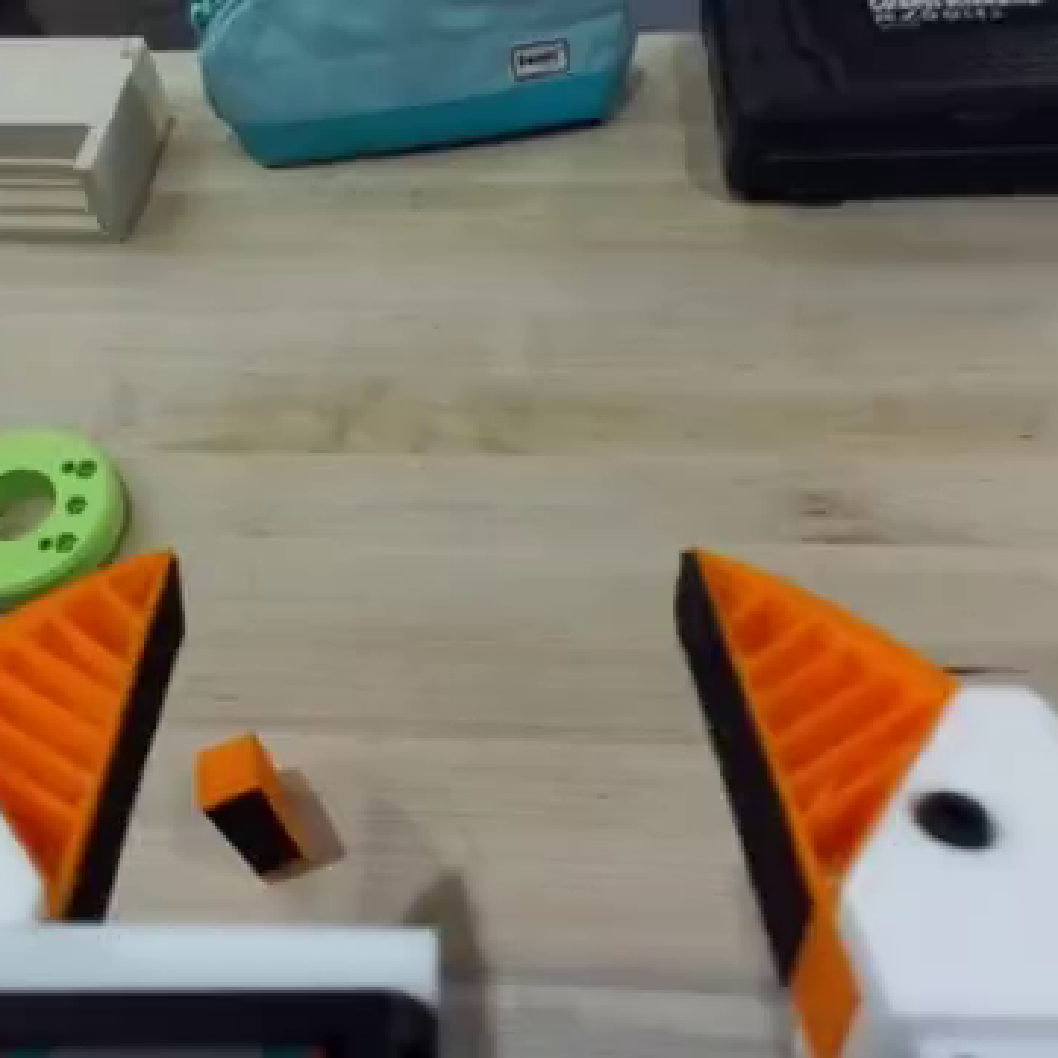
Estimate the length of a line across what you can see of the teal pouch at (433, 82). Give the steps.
Physical size: about 23.1 cm
Opposite edges: (207, 82), (624, 82)
Size in the image = 624 - 207 = 417 px
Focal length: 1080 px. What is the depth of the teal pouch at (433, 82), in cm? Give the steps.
Depth = focal length * physical size / size in the image = 1080 * 23.1 / 417 = 59.8 cm
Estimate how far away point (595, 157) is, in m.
0.600
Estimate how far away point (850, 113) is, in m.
0.521
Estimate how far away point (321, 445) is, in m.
0.509
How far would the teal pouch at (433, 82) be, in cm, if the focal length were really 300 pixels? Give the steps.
Depth = focal length * physical size / size in the image = 300 * 23.1 / 417 = 16.6 cm
